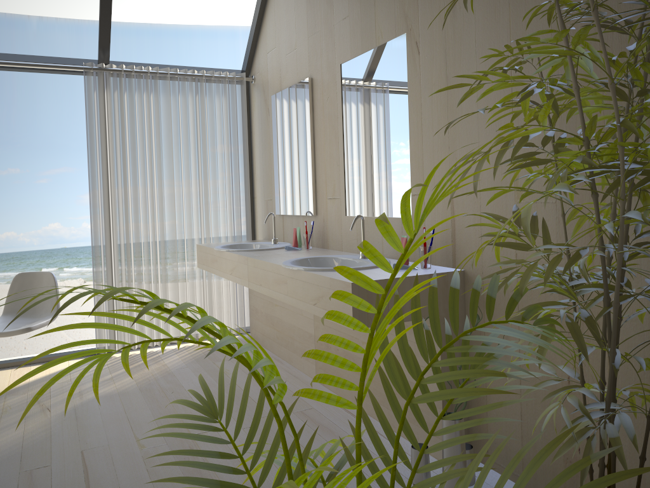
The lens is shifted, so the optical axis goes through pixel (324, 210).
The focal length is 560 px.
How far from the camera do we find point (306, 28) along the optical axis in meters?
3.58

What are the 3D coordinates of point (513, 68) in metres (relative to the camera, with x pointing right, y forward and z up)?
(0.42, 1.26, 0.32)

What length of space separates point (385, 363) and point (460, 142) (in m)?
1.61

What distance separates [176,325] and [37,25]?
1454 centimetres

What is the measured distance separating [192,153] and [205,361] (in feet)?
5.13

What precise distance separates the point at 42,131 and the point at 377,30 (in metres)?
12.4

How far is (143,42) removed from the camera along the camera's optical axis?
13835mm

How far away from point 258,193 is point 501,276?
2723 mm

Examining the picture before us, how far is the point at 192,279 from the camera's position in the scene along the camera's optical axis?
14.1 ft

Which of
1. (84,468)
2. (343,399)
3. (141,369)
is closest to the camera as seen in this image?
(343,399)

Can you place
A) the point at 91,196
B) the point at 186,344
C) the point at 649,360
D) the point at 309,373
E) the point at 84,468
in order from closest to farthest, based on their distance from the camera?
the point at 649,360, the point at 84,468, the point at 309,373, the point at 91,196, the point at 186,344

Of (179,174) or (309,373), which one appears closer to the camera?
(309,373)

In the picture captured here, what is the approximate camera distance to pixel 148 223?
13.6 feet

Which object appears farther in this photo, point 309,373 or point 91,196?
point 91,196

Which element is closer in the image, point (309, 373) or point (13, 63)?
point (309, 373)

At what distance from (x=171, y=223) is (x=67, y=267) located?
10448 millimetres

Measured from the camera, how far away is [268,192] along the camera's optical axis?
4324 mm

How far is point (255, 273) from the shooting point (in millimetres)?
3044

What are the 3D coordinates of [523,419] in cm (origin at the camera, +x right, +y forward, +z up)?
(73, 205, -76)

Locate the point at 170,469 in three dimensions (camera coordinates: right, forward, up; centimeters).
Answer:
(-64, 231, -106)

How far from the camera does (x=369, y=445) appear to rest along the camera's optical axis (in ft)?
8.08

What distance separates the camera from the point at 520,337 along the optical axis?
2.75ft

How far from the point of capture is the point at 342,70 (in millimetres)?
3184
